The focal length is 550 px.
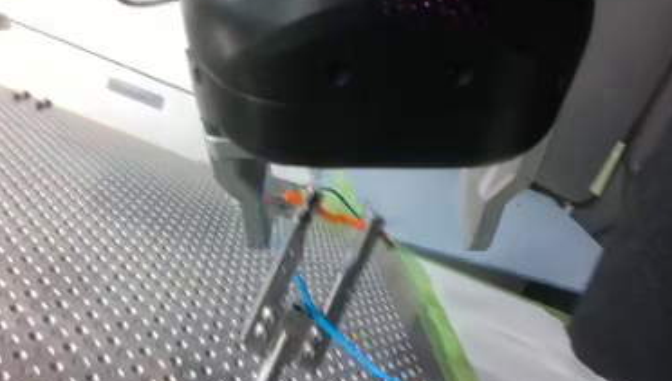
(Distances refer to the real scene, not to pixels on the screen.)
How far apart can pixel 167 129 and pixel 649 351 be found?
3.327 feet

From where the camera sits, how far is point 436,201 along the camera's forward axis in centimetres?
112.2

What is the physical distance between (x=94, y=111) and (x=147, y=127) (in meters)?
0.116

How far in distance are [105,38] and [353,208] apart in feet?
2.341

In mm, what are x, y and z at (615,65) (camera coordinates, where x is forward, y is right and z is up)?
(1216, 606, 271)

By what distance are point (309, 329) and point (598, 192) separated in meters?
1.227

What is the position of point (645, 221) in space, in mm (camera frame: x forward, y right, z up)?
(788, 439, -44)

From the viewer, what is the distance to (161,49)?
48.56 inches

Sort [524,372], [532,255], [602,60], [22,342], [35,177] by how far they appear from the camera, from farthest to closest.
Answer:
[602,60]
[532,255]
[524,372]
[35,177]
[22,342]

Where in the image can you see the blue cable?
(345, 343)

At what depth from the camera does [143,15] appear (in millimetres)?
1224

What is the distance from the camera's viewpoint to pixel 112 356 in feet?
1.067

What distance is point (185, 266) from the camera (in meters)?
0.478

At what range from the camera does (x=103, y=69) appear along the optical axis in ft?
4.001

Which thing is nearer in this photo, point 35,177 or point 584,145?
point 35,177

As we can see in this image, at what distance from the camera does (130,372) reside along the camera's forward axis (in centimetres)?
31.8

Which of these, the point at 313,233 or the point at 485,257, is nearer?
the point at 313,233

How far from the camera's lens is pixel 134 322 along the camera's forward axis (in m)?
0.366
